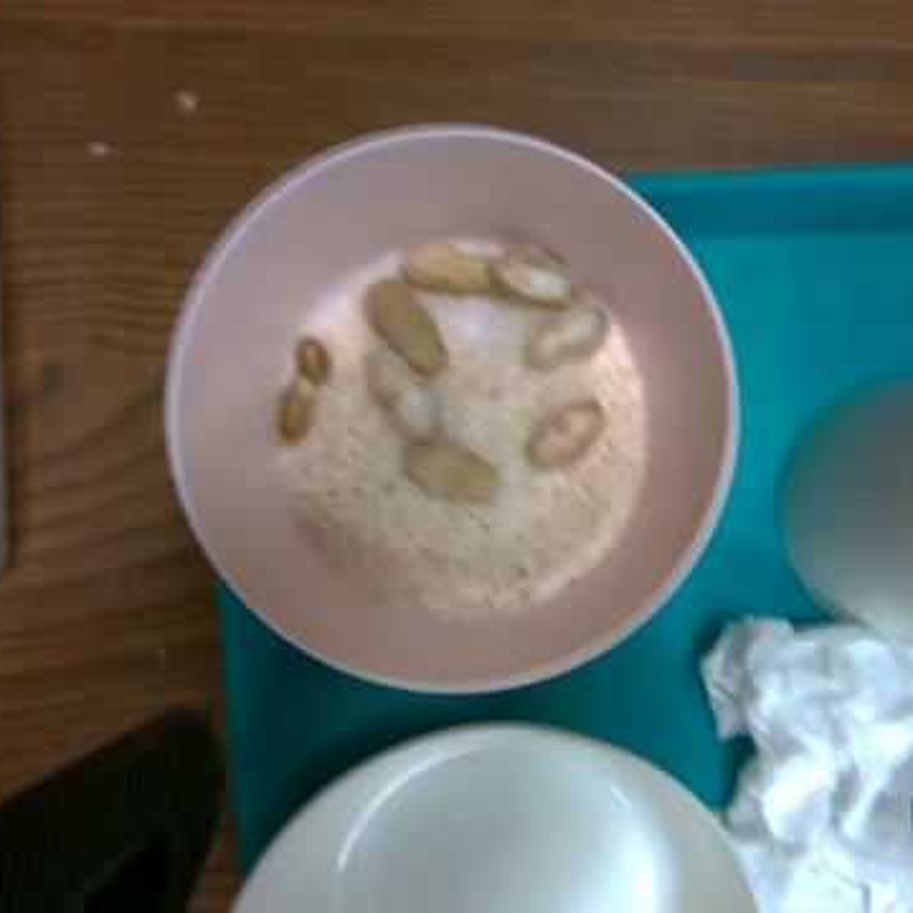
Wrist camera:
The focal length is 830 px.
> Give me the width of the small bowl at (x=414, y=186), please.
about 0.119 metres
